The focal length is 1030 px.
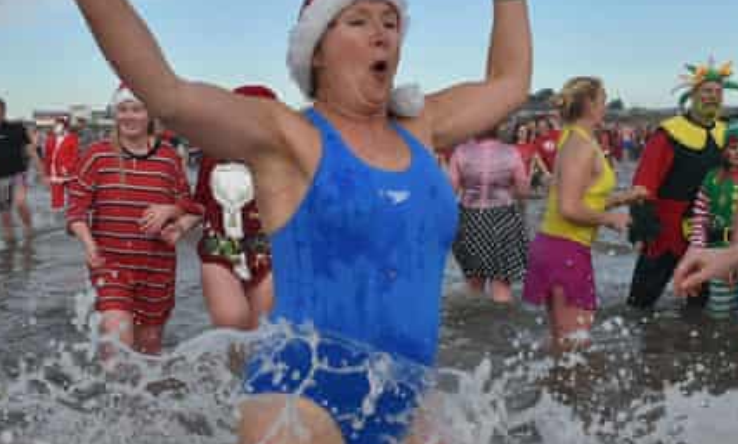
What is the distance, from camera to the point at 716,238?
24.0 ft

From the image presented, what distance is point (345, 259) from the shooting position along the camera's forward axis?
289cm

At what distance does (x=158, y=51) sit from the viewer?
8.71 ft

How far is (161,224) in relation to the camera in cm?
617

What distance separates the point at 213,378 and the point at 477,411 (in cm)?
138

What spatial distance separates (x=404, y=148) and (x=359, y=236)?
1.24 feet

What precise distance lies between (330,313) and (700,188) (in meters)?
5.23

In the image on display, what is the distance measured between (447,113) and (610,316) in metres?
6.19

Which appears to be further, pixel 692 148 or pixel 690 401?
pixel 692 148

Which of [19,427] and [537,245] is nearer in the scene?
[19,427]

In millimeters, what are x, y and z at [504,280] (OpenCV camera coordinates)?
(1268, 541, 9559)

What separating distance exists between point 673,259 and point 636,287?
437 millimetres

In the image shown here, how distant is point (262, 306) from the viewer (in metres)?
6.26

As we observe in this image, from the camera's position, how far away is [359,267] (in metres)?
2.89

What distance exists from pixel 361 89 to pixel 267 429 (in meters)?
1.03

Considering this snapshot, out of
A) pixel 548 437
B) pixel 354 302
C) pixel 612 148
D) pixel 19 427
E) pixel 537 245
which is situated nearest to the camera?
pixel 354 302

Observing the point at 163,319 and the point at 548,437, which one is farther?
the point at 163,319

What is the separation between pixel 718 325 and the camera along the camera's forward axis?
839 centimetres

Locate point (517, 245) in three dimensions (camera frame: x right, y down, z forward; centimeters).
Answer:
(138, 22, 957)

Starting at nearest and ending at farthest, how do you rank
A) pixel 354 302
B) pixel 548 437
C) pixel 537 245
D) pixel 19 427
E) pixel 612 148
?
pixel 354 302 → pixel 548 437 → pixel 19 427 → pixel 537 245 → pixel 612 148

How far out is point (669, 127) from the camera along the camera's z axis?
755 centimetres

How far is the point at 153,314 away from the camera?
637cm

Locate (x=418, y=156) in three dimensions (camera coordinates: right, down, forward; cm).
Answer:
(15, -19, 311)
